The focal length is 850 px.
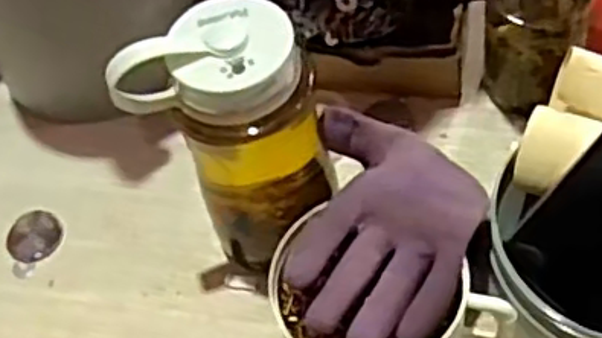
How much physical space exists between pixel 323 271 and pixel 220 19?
0.151 metres

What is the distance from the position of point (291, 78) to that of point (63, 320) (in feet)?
0.822

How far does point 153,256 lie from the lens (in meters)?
0.582

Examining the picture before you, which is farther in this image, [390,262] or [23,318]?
[23,318]

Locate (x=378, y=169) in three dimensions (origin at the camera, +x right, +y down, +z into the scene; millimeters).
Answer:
(47, 0, 505)

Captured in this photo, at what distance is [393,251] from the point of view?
0.478 meters

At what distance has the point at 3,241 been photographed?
0.610 metres

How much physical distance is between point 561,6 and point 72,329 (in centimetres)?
37.2

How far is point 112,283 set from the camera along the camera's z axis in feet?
1.898

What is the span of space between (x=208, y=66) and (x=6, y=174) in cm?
28.1

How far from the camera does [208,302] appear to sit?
558 mm

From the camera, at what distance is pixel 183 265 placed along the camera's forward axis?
1.882ft

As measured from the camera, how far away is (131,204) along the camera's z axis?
609 mm

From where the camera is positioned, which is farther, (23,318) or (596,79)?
(23,318)

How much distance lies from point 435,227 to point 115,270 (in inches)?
9.00

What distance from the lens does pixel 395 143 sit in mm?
517

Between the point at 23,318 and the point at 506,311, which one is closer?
the point at 506,311

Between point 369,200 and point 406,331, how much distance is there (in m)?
0.076

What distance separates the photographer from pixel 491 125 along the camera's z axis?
605 mm

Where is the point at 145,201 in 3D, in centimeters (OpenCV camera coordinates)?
(-10.8, 2.2, 60.8)

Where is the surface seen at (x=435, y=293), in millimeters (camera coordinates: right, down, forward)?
(75, 69, 471)
